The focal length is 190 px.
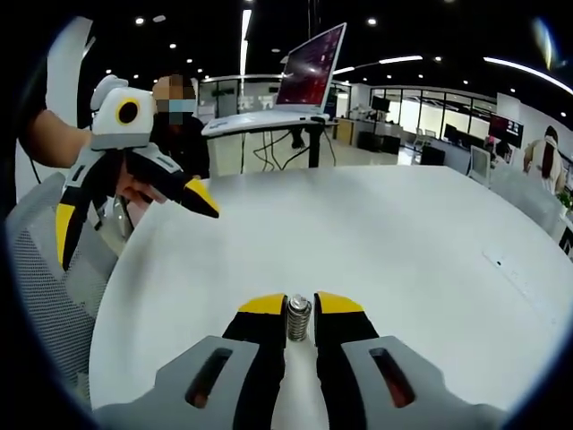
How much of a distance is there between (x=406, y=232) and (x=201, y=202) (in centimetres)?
29.3

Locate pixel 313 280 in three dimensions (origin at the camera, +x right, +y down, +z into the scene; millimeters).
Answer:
(21, 75, 195)

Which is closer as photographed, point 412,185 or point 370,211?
point 370,211

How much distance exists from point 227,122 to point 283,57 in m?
5.325

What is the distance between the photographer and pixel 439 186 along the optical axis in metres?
0.465

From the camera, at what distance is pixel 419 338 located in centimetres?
11.9

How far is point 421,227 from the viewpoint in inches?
11.01

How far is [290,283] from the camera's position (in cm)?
19.2

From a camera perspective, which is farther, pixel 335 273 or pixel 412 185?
pixel 412 185

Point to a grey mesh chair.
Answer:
(54, 296)

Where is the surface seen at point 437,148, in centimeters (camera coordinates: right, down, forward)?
(341.4, -150.0, 339.1)

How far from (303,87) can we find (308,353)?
1.737ft

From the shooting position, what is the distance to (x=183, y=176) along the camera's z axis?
17.7 centimetres

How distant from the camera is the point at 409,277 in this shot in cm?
18.9

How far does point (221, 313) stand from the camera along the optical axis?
153 mm

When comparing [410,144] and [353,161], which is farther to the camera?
[410,144]

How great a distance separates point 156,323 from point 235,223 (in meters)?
0.192

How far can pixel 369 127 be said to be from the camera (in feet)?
14.118
